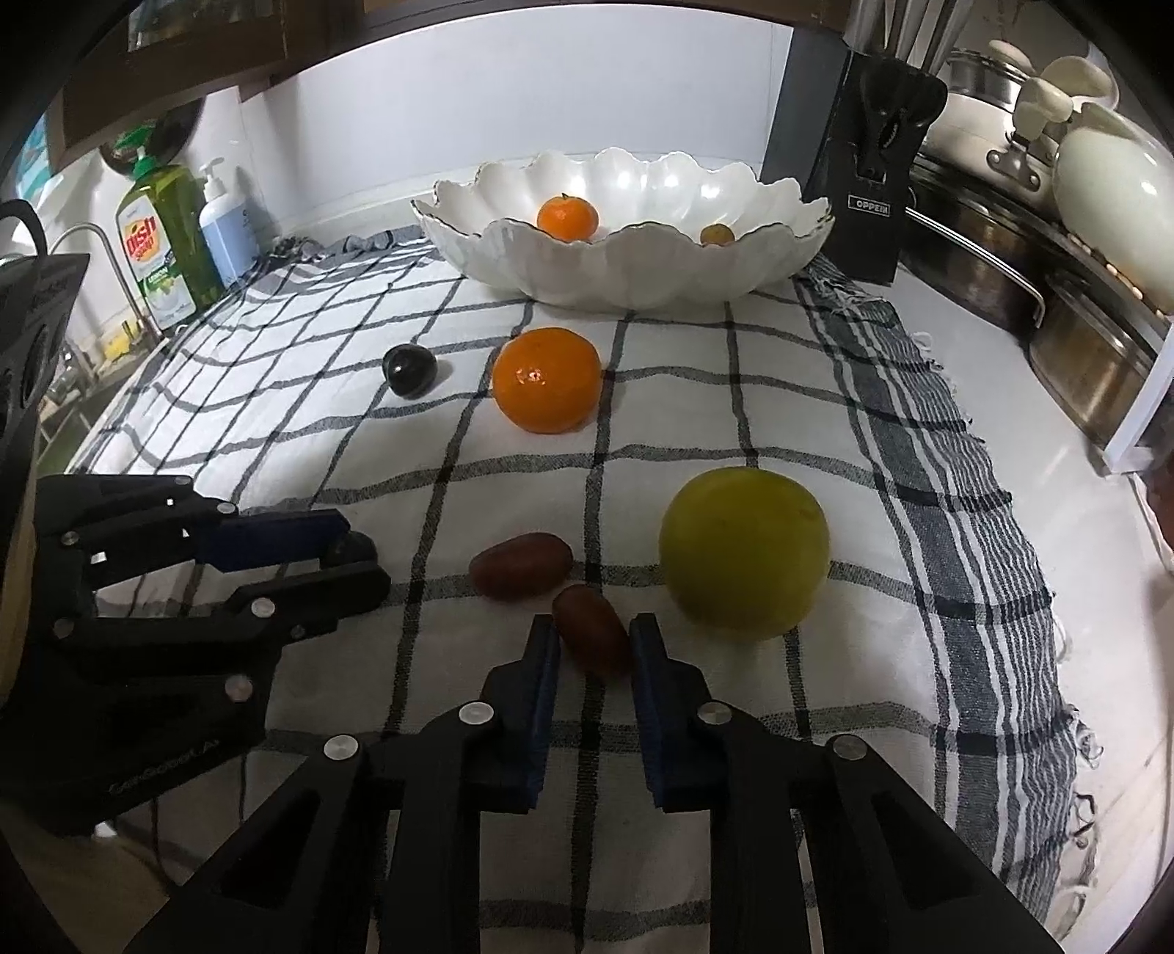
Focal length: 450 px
- From the image, estimate how long the reddish oval fruit seen at (519, 568) really is.
- End to end, the reddish oval fruit seen at (519, 568) spans about 1.3 in.
- To pick up the reddish oval fruit seen at (519, 568), how wide is it across?
- For the reddish oval fruit seen at (519, 568), the width is 0.7 in.
- What's the depth of the reddish oval fruit seen at (519, 568) in this frame?
- Seen from the camera, the reddish oval fruit seen at (519, 568) lies at a depth of 5.2 in.
- What distance is there between the reddish oval fruit seen at (519, 568) and the white scalloped bowl seen at (646, 260)?
- The 3D distance between the reddish oval fruit seen at (519, 568) and the white scalloped bowl seen at (646, 260) comes to 5.7 in.
